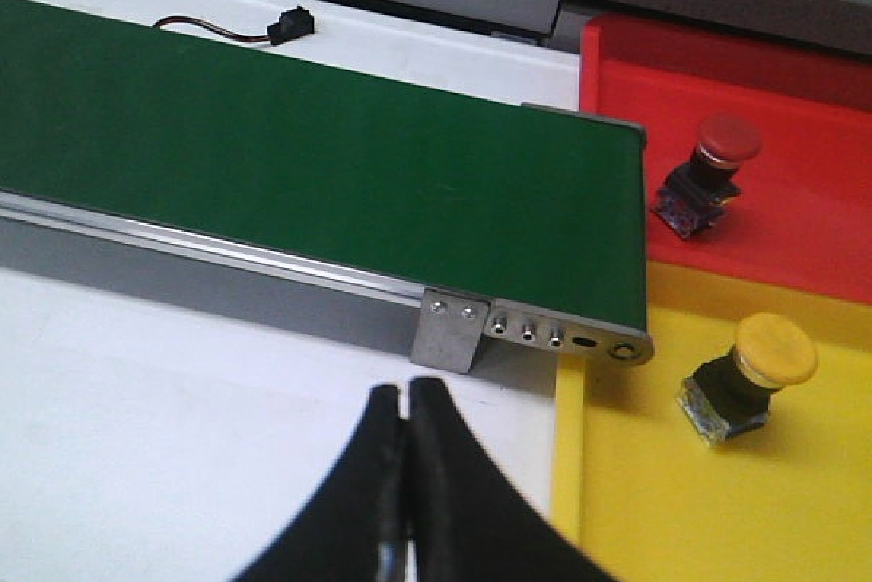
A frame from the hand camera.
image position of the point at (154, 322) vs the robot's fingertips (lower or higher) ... higher
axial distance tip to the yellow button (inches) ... 7.7
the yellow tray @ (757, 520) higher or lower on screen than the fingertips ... lower
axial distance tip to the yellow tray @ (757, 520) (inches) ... 7.3
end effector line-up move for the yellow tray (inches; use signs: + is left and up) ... [-6.9, -7.2]
